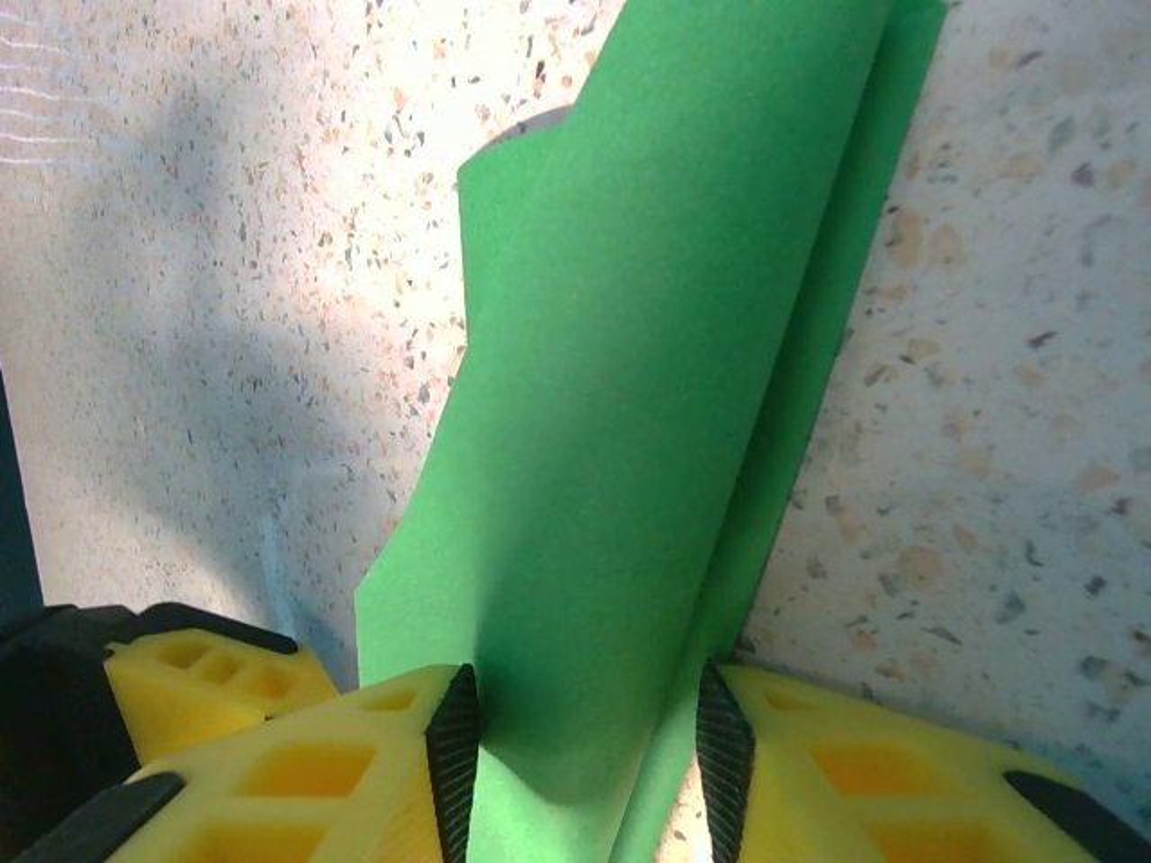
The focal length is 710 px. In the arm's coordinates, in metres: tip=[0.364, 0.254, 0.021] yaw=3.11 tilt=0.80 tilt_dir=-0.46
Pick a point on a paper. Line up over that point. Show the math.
Paper: at (648, 360)
Spot straight below the gripper: (588, 700)
Error right in the picture ≈ 0.010 m
Error up in the picture ≈ 0.044 m
Picture right, in the arm's axes = (cos(yaw), sin(yaw)) = (cos(3.11), sin(3.11)) = (-1.000, 0.032)
Picture up, in the arm's axes = (-sin(yaw), cos(yaw)) = (-0.032, -1.000)
Move = error right × picture right + error up × picture up = 0.010 × (-1.000, 0.032) + 0.044 × (-0.032, -1.000) = (-0.011, -0.044) m
New position = tip + move = (0.364, 0.254) + (-0.011, -0.044) = (0.353, 0.210) m
Length of the move = √((-0.011)² + (-0.044)²) = 0.045 m
Lined up already (within 0.02 m)? 0.045 ≥ 0.02, so no
